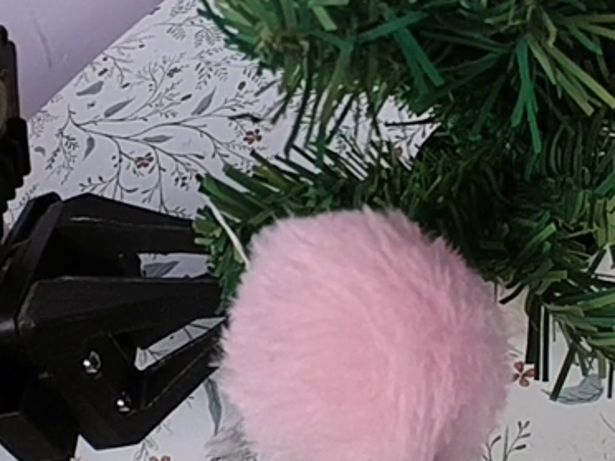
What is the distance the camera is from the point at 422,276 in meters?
0.082

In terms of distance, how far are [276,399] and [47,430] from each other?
0.410 feet

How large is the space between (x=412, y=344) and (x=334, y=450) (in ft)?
0.060

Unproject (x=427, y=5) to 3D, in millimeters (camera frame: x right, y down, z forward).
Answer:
(22, -42, 97)

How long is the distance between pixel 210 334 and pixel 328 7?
12.1cm

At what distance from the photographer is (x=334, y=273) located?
8.2 cm

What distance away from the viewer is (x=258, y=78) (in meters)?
0.434

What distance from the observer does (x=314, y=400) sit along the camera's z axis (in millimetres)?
77

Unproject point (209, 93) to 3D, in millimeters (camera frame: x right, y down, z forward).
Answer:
(-81, -109, 443)

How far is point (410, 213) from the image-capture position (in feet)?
0.408

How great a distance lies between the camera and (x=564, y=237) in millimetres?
119

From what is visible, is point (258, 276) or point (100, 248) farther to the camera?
point (100, 248)

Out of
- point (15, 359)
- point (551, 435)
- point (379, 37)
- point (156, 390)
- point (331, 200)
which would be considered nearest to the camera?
point (379, 37)

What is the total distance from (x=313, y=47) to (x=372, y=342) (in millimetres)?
59

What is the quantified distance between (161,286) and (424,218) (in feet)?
0.284

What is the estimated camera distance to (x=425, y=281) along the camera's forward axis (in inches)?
3.20

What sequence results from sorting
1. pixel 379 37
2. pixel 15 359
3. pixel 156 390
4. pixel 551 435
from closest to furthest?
1. pixel 379 37
2. pixel 15 359
3. pixel 156 390
4. pixel 551 435

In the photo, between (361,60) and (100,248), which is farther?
(100,248)

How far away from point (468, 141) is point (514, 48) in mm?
27

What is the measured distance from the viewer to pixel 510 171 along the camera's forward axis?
12.3cm

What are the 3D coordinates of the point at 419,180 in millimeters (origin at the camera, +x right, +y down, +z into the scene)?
(26, -11, 127)

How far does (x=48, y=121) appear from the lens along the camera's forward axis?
50.3 cm

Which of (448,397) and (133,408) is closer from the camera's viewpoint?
(448,397)
